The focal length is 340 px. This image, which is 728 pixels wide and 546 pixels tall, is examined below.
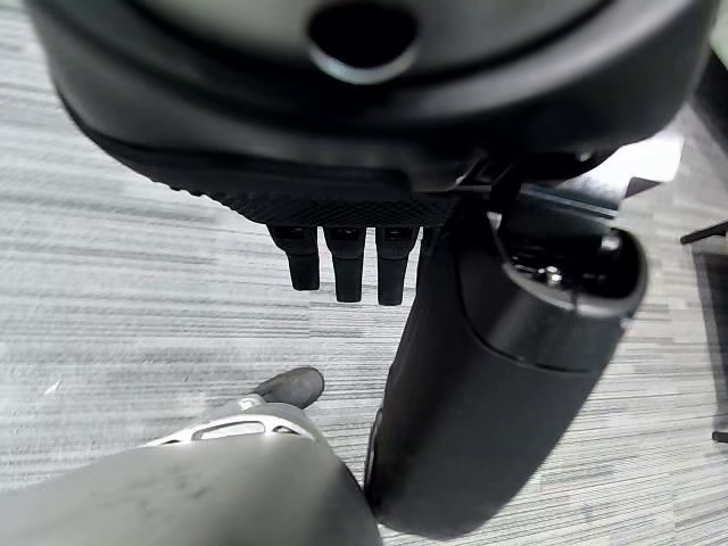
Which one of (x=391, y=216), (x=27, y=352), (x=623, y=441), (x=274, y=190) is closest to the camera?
(x=274, y=190)

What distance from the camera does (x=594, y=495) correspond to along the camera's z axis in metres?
0.688

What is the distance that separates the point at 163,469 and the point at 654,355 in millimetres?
983

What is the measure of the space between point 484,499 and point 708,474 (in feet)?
3.700

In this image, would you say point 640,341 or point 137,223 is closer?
point 137,223

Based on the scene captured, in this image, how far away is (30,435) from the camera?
44.0 cm

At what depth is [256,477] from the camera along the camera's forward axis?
78 millimetres

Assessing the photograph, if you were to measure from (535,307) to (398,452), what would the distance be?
4.6 cm

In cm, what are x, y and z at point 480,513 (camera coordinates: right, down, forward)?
(2.3, 5.2, 7.9)

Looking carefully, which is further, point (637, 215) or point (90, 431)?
point (637, 215)

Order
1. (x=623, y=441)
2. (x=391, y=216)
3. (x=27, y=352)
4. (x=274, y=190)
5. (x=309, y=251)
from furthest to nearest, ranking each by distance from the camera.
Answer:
1. (x=623, y=441)
2. (x=27, y=352)
3. (x=309, y=251)
4. (x=391, y=216)
5. (x=274, y=190)

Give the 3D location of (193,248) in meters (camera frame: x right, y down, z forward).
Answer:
(-0.286, -0.057, 0.529)

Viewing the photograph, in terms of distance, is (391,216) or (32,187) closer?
(391,216)

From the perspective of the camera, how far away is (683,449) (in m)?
0.786

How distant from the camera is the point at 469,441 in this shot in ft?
0.209

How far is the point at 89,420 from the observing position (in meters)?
0.463

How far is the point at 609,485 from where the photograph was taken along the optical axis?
2.307 ft

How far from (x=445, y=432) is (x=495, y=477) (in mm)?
16

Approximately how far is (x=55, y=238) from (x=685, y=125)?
1.391 meters

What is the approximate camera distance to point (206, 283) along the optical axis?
52.7 centimetres

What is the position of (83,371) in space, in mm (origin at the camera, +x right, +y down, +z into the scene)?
(-403, 116, 468)

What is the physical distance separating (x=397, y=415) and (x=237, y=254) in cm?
53.3

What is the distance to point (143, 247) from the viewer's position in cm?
50.9
